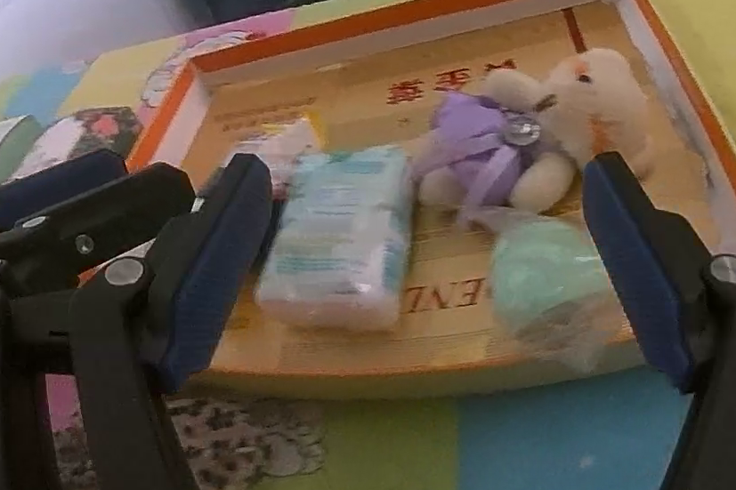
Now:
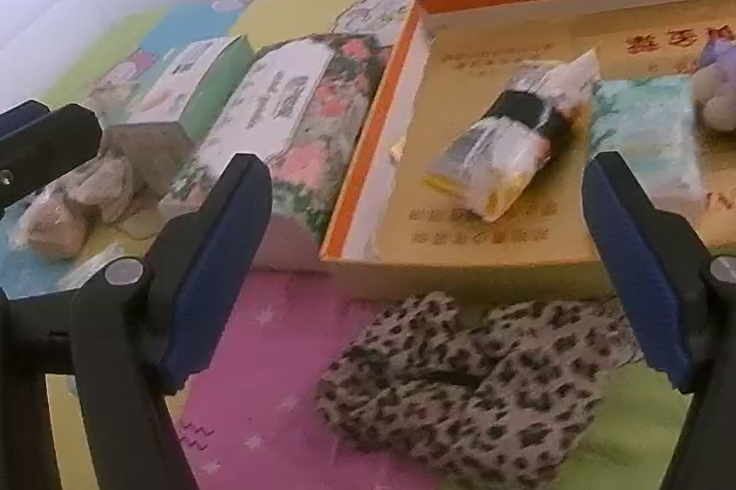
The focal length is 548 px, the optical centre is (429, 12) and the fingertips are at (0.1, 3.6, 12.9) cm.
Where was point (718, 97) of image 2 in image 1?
[436, 171]
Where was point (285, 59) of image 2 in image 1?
[50, 139]
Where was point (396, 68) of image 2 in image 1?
[152, 140]
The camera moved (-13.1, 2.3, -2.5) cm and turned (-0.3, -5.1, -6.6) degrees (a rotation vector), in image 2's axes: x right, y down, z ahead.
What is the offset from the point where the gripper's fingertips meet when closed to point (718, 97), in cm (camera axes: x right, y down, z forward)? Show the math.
Same point in image 1: (436, 171)
Lens distortion: too large to triangulate
Estimated depth ≈ 24.5 cm
Right of the camera ≈ 14.5 cm
Down from the camera ≈ 4.3 cm
From the fingertips = (right, down, depth) - fingertips = (14.5, 4.3, 24.5) - (0.1, 3.6, 12.9) = (14.4, 0.7, 11.6) cm
Between the fingers? no
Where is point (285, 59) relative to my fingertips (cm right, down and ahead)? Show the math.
Same point in image 1: (50, 139)
Lens distortion: too large to triangulate
Estimated depth ≈ 31.7 cm
Right of the camera ≈ -8.6 cm
Down from the camera ≈ 2.8 cm
From the fingertips = (right, down, depth) - fingertips = (-8.6, 2.8, 31.7) - (0.1, 3.6, 12.9) = (-8.7, -0.8, 18.8) cm
Between the fingers? no
